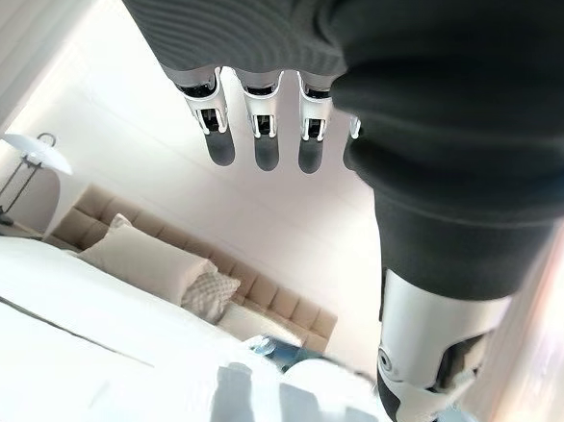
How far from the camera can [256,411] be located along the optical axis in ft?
0.406

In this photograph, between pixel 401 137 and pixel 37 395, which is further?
pixel 37 395

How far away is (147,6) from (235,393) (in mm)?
139

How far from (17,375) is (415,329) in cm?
84.6

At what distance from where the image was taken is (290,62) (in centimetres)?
8.3

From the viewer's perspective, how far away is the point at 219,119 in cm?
15.3

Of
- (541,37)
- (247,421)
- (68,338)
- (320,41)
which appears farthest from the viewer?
(68,338)

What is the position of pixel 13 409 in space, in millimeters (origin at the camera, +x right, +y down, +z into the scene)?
(-481, 357, 517)

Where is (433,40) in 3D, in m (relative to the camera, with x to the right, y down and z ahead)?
(0.024, -0.027, 0.049)

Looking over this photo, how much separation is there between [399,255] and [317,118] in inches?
4.47

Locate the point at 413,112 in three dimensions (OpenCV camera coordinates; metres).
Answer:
(0.022, -0.017, 0.052)

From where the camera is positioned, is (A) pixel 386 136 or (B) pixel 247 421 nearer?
(A) pixel 386 136

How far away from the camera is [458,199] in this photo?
0.053 metres

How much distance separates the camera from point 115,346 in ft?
3.010

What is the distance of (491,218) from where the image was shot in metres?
0.051

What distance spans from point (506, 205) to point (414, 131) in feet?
0.064

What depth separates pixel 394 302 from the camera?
0.072 meters

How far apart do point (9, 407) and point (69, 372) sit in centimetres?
17.2

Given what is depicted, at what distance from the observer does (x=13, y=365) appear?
621 millimetres

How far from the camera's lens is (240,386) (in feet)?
0.434

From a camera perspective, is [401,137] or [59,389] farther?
[59,389]

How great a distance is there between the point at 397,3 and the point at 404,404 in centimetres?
9.3

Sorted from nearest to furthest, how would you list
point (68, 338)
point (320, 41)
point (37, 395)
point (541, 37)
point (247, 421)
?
point (541, 37)
point (320, 41)
point (247, 421)
point (37, 395)
point (68, 338)
